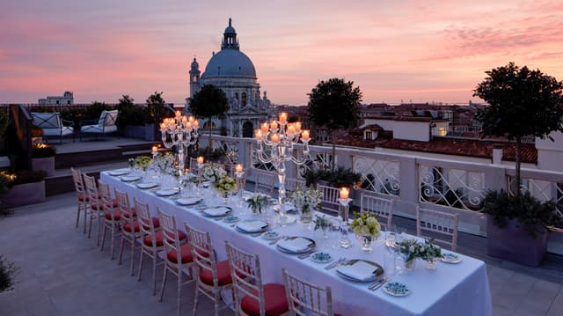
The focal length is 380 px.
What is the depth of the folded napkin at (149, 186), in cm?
610.4
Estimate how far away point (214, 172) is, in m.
5.039
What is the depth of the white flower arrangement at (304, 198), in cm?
385.0
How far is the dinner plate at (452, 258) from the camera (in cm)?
305.1
